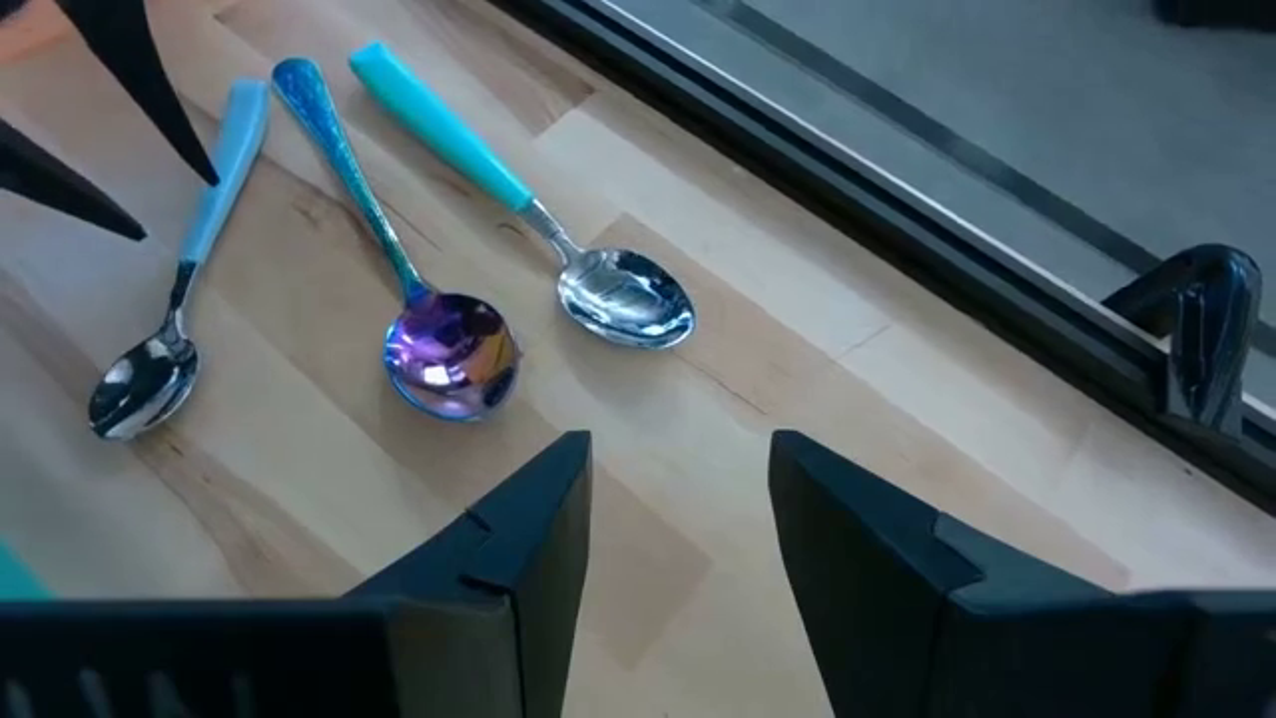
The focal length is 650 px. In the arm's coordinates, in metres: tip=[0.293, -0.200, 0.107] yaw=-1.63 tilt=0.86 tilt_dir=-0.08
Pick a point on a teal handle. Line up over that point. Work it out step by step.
Teal handle: pixel (463, 146)
Spot straight below the gripper: (661, 582)
Gap right in the image ~ -0.079 m
Gap up in the image ~ 0.166 m
Image right, in the arm's axes = (cos(yaw), sin(yaw)) = (cos(-1.63), sin(-1.63)) = (-0.059, -0.998)
Image up, in the arm's axes = (-sin(yaw), cos(yaw)) = (0.998, -0.059)
Move = gap right * image right + gap up * image up = -0.079 * (-0.059, -0.998) + 0.166 * (0.998, -0.059) = (0.170, 0.069) m
Goal = tip + move = (0.293, -0.200) + (0.170, 0.069) = (0.463, -0.131) m
Length of the move = sqrt(0.170**2 + 0.069**2) = 0.183 m
Lined up before the move (within 0.02 m)? 0.183 >= 0.02, so no
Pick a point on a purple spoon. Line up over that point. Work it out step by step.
Purple spoon: pixel (449, 359)
Spot straight below the gripper: (661, 582)
Gap right in the image ~ -0.068 m
Gap up in the image ~ 0.061 m
Image right, in the arm's axes = (cos(yaw), sin(yaw)) = (cos(-1.63), sin(-1.63)) = (-0.059, -0.998)
Image up, in the arm's axes = (-sin(yaw), cos(yaw)) = (0.998, -0.059)
Move = gap right * image right + gap up * image up = -0.068 * (-0.059, -0.998) + 0.061 * (0.998, -0.059) = (0.065, 0.064) m
Goal = tip + move = (0.293, -0.200) + (0.065, 0.064) = (0.358, -0.136) m
Length of the move = sqrt(0.065**2 + 0.064**2) = 0.091 m
Lined up before the move (within 0.02 m)? 0.091 >= 0.02, so no
